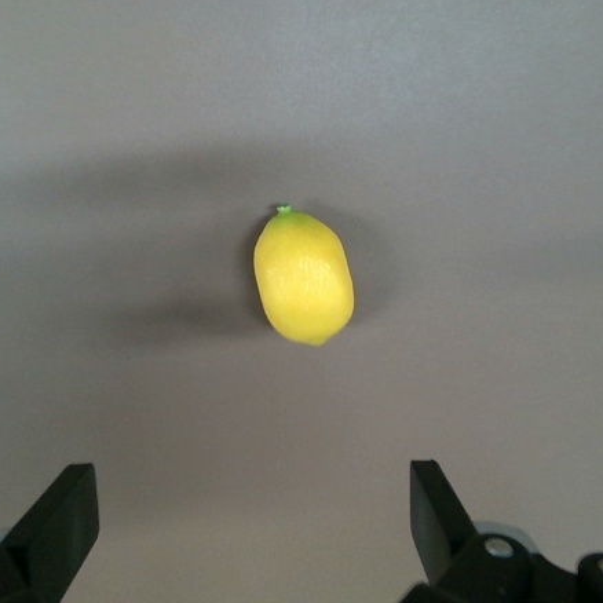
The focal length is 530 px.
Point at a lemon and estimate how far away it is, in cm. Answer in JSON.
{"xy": [300, 262], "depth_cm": 32.0}
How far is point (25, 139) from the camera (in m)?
0.349
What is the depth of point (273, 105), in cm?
34.2
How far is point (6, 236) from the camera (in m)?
0.368
